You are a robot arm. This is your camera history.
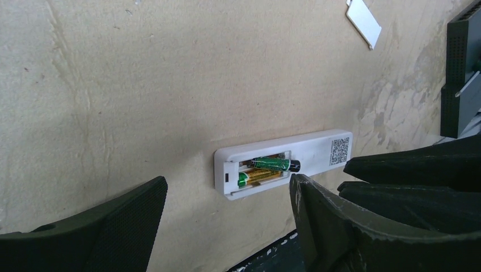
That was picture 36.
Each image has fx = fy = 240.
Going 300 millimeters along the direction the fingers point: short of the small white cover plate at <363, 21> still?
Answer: no
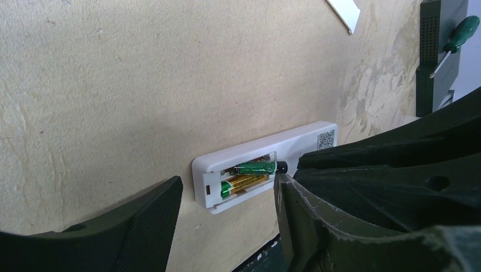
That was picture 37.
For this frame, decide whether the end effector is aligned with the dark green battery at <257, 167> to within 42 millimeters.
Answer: yes
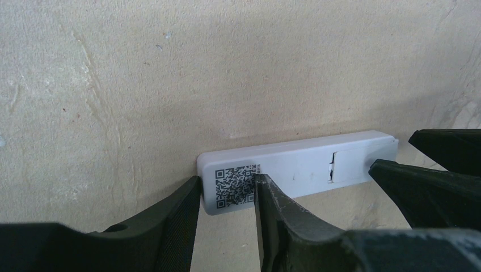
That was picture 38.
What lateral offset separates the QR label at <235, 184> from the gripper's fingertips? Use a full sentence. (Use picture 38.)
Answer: The off-center distance of the QR label at <235, 184> from the gripper centerline is 3 millimeters right.
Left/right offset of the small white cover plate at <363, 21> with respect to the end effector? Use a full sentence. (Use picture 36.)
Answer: For the fingers to line up with the small white cover plate at <363, 21>, the hand should shift 131 millimeters right.
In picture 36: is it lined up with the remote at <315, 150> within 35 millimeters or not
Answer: no
